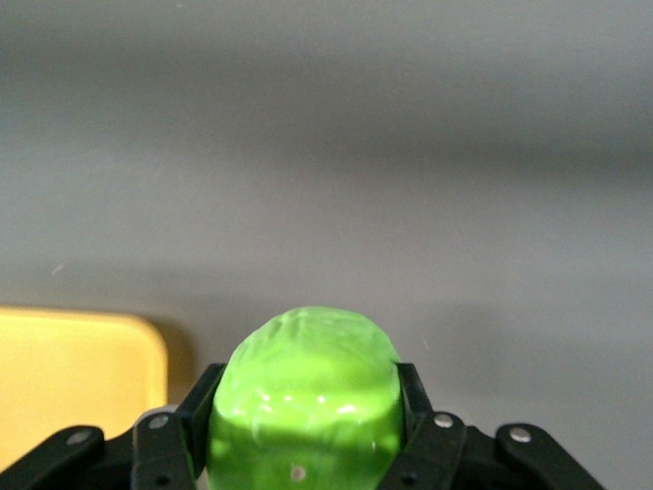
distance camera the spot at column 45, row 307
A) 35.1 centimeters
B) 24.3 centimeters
A)
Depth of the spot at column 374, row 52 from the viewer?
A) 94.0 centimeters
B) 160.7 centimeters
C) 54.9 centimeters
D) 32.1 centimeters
D)
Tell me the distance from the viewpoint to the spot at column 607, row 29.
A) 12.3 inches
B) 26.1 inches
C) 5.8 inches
A)
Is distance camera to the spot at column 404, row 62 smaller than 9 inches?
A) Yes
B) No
B)
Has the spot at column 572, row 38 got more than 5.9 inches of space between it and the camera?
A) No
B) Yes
B)
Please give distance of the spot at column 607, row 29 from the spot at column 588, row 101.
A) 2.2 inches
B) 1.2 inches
A)
